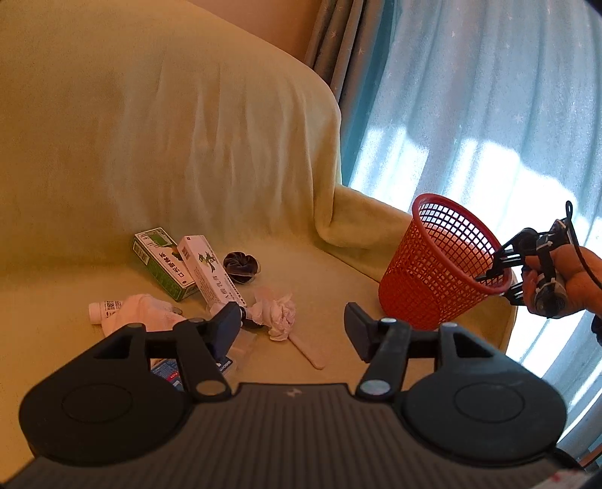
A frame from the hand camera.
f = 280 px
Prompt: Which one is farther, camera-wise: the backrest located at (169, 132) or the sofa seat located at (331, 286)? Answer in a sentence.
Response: The sofa seat is further away.

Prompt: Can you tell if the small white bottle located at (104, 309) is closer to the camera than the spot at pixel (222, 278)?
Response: yes

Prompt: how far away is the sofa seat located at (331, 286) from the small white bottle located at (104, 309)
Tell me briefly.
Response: 42 centimeters or so.

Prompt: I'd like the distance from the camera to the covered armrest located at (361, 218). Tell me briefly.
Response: Around 69 centimeters.

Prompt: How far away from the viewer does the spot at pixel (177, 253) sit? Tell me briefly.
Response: Maybe 38 centimeters.

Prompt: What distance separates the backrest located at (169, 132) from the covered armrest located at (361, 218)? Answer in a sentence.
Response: That's roughly 50 centimeters.

